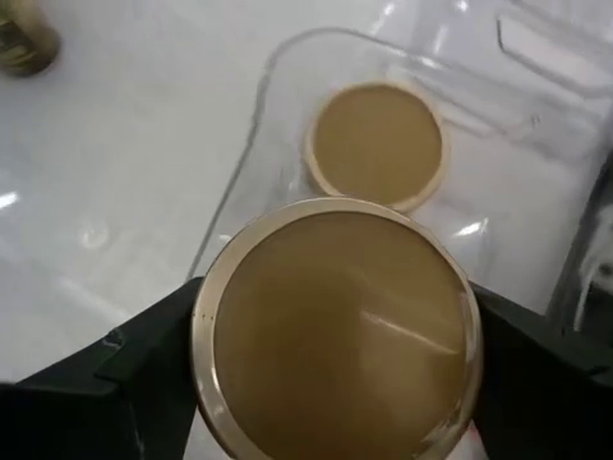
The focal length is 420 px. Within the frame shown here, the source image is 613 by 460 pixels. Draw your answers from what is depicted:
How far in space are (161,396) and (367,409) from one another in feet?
0.124

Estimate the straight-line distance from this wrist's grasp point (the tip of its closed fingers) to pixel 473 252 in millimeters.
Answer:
204

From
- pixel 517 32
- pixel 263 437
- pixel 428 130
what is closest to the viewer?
pixel 263 437

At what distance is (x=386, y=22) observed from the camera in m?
0.320

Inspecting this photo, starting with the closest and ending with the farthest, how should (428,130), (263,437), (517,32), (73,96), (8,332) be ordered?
(263,437), (428,130), (8,332), (73,96), (517,32)

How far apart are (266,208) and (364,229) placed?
0.200m

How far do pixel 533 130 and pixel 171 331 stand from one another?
1.024 feet

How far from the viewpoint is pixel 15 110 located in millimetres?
288

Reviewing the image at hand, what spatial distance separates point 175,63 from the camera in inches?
11.92

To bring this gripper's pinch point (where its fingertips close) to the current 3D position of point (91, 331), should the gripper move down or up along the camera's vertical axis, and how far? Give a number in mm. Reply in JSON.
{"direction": "down", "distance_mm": 47}

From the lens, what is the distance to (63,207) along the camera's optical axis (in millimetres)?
276

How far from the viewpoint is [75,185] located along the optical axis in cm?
27.9

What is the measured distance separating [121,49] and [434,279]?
30.6cm

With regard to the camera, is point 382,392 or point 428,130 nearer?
point 382,392

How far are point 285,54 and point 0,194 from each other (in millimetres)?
223

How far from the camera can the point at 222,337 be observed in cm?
7.9

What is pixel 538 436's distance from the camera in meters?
0.070

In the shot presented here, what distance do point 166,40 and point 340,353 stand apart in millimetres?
300

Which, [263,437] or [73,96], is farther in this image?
[73,96]

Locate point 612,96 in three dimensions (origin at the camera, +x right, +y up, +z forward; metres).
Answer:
(0.229, 0.100, 0.315)

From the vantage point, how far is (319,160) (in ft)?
0.554

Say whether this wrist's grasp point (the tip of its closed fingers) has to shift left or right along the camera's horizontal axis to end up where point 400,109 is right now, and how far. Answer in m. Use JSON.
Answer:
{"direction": "right", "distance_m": 0.032}

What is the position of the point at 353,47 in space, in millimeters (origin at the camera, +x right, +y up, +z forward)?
(35, 137, 313)

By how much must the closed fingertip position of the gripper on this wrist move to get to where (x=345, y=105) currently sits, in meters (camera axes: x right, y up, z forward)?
(0.009, 0.070, 0.064)

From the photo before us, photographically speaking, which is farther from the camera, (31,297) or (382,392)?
(31,297)

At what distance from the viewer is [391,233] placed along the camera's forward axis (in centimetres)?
8.9

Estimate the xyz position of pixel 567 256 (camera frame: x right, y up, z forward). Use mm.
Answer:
(178, -18, 287)
